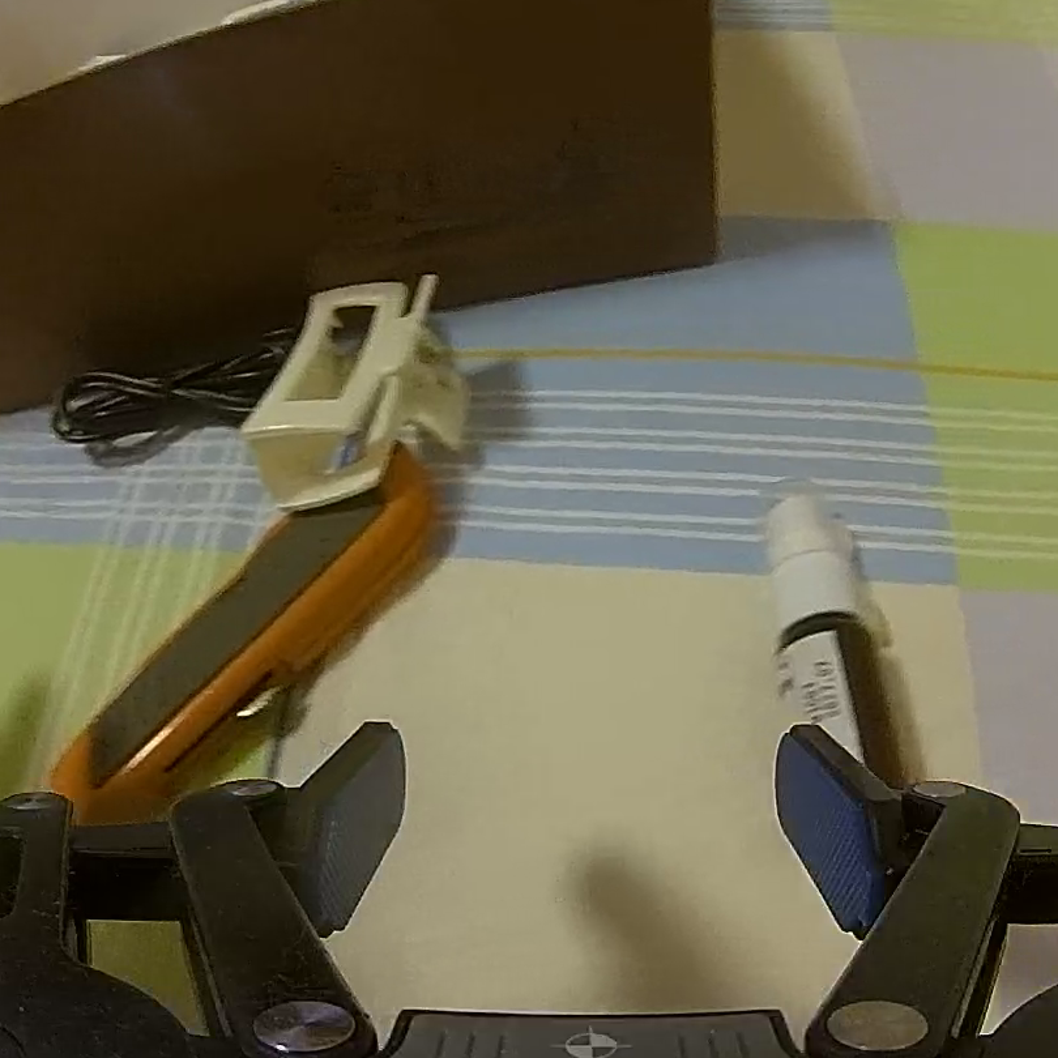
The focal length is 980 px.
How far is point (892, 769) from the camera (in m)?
0.202
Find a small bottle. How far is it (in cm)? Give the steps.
Location: (827, 658)
Opposite edges: (777, 650), (869, 630)
Size in the image = √((869 - 777)² + (650 - 630)²) = 94 px
Real size ≈ 2.1 cm
Depth = focal length · real size / size in the image = 980 · 2.1 / 94 = 21.9 cm
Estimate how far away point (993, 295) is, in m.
0.298
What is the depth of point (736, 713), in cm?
22.8
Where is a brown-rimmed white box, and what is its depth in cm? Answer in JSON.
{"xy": [406, 39], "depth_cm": 23.6}
